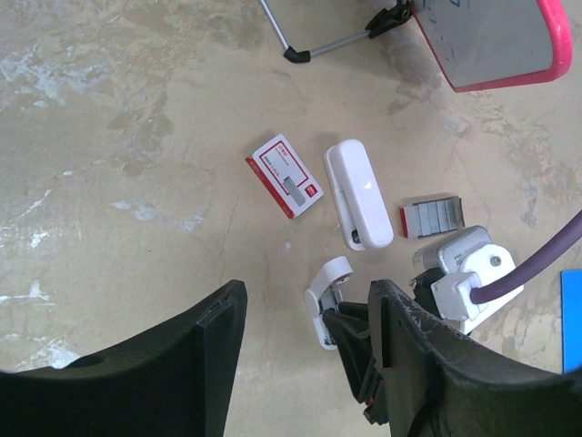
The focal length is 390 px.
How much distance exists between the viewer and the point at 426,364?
7.3 centimetres

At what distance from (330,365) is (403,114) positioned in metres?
0.276

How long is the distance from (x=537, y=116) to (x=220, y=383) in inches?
22.28

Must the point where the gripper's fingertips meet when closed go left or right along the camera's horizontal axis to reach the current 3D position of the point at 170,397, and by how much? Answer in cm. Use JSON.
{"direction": "left", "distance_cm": 3.2}

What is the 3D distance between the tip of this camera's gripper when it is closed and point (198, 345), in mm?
61

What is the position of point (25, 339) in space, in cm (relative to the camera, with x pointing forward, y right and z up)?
(29.6, -18.6, -8.6)

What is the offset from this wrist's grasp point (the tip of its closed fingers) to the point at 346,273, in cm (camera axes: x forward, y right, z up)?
(16.1, 3.7, -1.7)

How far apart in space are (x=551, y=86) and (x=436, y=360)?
60.3cm

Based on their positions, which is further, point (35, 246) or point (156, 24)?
point (156, 24)

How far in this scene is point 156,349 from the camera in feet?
0.273

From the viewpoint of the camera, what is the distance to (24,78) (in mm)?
305

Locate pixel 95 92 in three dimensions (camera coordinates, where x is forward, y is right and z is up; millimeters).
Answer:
(320, -150, 97)

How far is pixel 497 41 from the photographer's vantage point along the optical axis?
0.647ft

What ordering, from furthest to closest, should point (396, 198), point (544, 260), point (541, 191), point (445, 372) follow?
point (541, 191) > point (396, 198) > point (544, 260) > point (445, 372)

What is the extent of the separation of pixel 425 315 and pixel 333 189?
28.3cm

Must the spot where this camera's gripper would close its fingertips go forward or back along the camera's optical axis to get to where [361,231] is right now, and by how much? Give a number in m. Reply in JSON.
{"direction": "forward", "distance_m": 0.203}

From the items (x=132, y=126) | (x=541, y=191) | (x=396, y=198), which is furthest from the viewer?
(x=541, y=191)

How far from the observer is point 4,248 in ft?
0.966

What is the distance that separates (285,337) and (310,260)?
0.243 ft

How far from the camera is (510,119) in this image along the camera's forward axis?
1.589ft

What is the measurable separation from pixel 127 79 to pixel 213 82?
67 mm

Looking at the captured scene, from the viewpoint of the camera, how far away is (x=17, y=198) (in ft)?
0.981

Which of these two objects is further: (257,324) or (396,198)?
(396,198)

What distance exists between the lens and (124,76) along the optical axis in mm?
327

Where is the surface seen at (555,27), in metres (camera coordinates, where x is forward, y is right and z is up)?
(0.136, 0.099, 0.071)

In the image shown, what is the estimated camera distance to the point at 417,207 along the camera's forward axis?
41.4 cm
